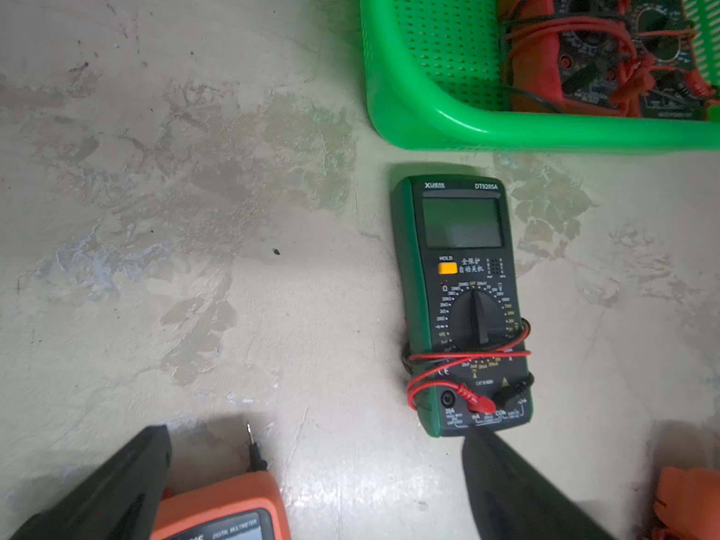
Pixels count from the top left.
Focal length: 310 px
Input: Hey, which is nearer the camera, the surface at 350,403 or the surface at 550,270?
Output: the surface at 350,403
Input: If I'm looking through this camera, how far away is the spare green meter @ 465,303 in inches?
Output: around 8.9 inches
Input: Looking at this photo, would you say the surface at 268,313 is nearer to the camera than the surface at 508,430? Reply YES or NO.
Output: YES
